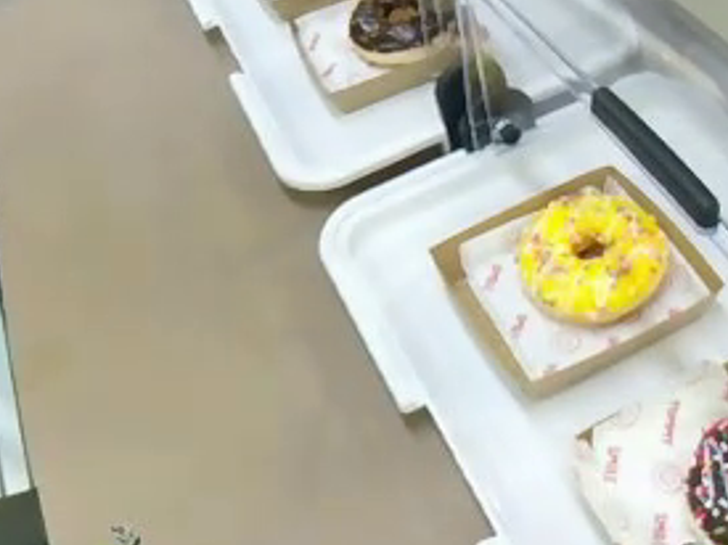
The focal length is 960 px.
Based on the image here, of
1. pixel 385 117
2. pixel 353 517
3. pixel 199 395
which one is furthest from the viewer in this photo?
pixel 385 117

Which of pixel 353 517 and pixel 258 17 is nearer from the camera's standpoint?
pixel 353 517

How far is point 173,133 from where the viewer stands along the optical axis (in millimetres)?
822

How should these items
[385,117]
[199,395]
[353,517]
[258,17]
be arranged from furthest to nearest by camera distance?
[258,17]
[385,117]
[199,395]
[353,517]

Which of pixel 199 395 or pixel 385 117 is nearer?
pixel 199 395

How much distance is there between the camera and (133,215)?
764mm

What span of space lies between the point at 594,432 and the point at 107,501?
0.311 meters

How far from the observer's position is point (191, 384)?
25.16 inches

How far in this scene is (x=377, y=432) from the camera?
58.2 centimetres

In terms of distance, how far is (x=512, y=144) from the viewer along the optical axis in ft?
2.205

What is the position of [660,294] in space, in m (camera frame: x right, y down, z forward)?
(0.185, 0.013, 0.581)

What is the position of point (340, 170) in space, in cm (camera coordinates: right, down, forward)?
(-1.7, -7.5, 70.5)

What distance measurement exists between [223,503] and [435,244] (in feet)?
0.700

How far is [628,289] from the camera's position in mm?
569

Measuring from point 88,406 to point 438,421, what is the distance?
253 millimetres

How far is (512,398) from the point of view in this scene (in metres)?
0.569

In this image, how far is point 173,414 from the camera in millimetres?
628

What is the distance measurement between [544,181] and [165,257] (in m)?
0.289

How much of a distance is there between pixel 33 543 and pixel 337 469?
32.4 centimetres

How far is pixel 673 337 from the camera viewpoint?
56.8 centimetres

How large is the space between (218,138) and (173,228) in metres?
0.100

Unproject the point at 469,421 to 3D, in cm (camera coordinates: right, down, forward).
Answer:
(6.3, 8.9, 56.4)
